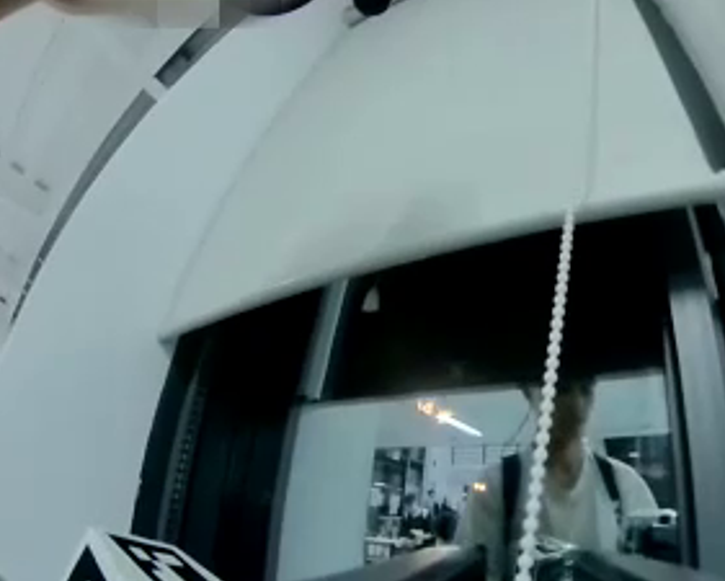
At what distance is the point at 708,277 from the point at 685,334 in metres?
0.057

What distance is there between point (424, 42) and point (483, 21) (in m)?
0.121

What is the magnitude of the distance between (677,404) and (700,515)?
0.085 m

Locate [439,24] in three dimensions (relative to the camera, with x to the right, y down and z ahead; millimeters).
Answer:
(113, -542, 736)

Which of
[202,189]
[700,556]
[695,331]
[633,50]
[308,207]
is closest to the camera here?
[700,556]

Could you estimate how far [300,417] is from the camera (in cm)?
75.8

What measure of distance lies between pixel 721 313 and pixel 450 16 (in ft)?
2.612

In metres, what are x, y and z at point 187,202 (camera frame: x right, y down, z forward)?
(-0.315, -0.156, 0.738)

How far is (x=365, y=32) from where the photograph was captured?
3.306ft

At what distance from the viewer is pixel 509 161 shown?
35.9cm

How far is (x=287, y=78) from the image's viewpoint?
96.1 centimetres

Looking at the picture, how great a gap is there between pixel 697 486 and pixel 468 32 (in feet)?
2.473

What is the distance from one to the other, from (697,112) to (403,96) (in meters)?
0.426

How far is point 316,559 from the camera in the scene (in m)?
0.616

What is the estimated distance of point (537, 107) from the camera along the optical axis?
0.388 meters

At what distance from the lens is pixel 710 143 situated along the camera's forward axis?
23.9 cm

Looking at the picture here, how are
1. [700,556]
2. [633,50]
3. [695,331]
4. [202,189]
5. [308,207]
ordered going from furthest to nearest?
[202,189] → [308,207] → [633,50] → [695,331] → [700,556]

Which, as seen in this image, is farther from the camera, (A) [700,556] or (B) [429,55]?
(B) [429,55]

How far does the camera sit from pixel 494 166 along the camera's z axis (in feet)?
1.209

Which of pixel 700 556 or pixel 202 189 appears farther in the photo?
pixel 202 189

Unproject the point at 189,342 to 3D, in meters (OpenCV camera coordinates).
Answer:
(-0.287, 0.077, 0.677)

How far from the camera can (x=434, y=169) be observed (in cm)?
42.6

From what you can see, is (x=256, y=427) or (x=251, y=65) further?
(x=251, y=65)
